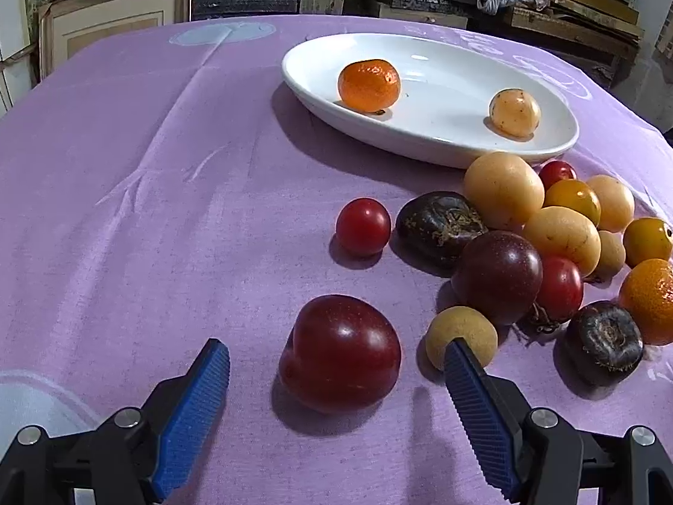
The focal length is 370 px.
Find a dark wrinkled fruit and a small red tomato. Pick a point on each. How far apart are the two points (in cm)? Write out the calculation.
Dark wrinkled fruit: at (438, 225), depth: about 16.8 cm
Small red tomato: at (364, 219), depth: about 16.4 cm
Offset in the image plane: about 3.5 cm
Depth offset = 16.8 - 16.4 = 0.4 cm
Straight-line distance = sqrt(offset in the image plane^2 + depth offset^2) = sqrt(3.5^2 + 0.4^2) = 3.5 cm
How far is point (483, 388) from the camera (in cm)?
8.9
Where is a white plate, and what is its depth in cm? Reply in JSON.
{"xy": [434, 121], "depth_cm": 27.6}
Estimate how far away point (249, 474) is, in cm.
10.7
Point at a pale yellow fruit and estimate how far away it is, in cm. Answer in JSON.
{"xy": [464, 322], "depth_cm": 13.0}
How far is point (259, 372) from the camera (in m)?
0.136
